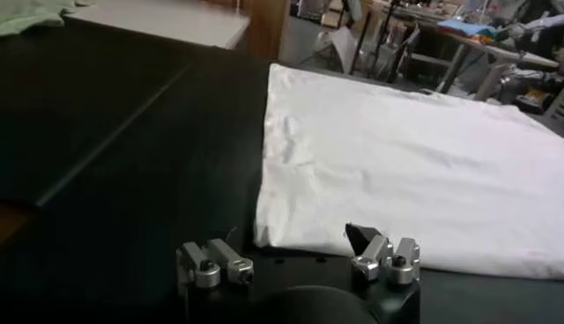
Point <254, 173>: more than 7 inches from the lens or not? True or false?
true

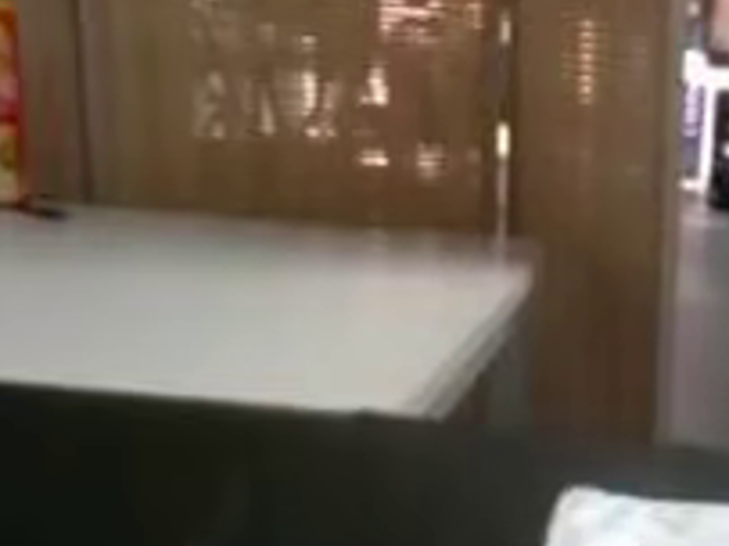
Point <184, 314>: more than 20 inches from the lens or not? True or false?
true

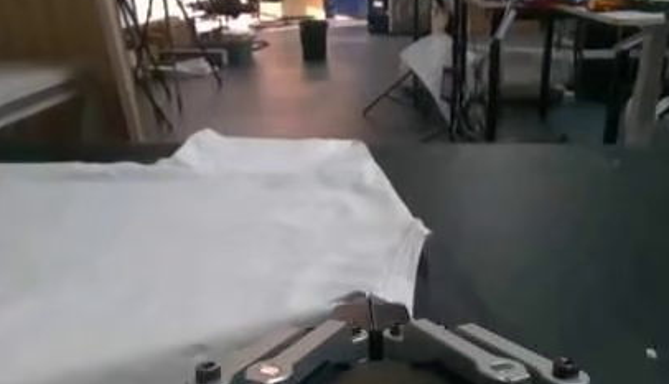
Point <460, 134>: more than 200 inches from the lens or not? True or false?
false

